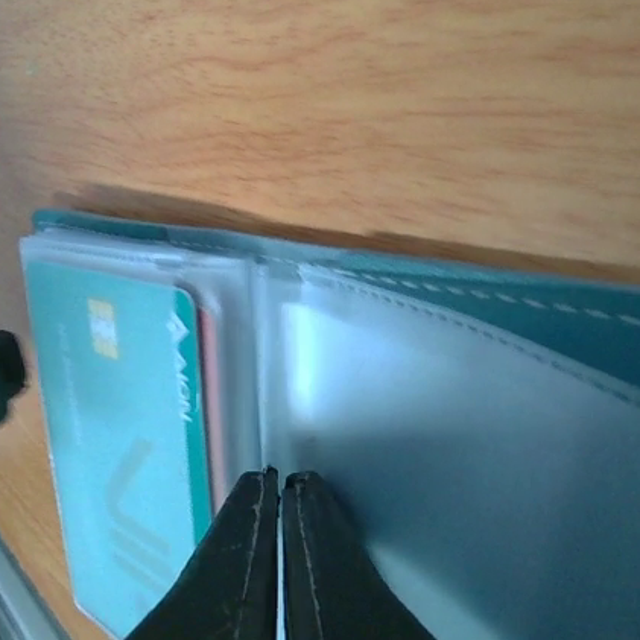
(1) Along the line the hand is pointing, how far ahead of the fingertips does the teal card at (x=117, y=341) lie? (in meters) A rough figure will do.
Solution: 0.02 m
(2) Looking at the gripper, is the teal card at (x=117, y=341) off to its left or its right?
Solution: left
